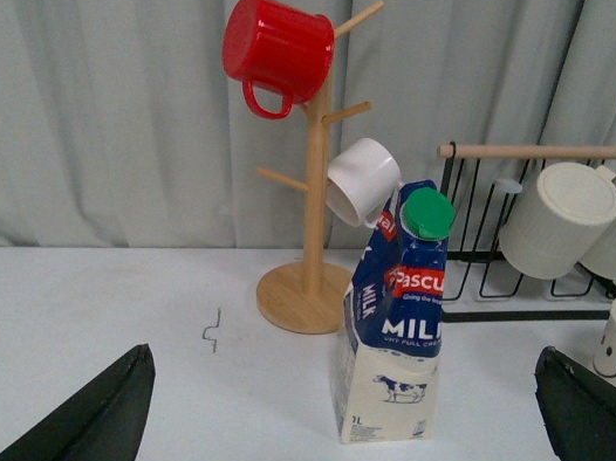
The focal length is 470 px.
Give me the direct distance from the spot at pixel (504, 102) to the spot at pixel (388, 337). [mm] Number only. 343
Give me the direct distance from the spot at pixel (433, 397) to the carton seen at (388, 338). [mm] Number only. 79
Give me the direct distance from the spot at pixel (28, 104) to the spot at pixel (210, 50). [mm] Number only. 202
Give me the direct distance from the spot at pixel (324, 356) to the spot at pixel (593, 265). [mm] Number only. 295
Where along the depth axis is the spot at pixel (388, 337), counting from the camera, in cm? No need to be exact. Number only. 30
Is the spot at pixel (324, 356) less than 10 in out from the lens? no
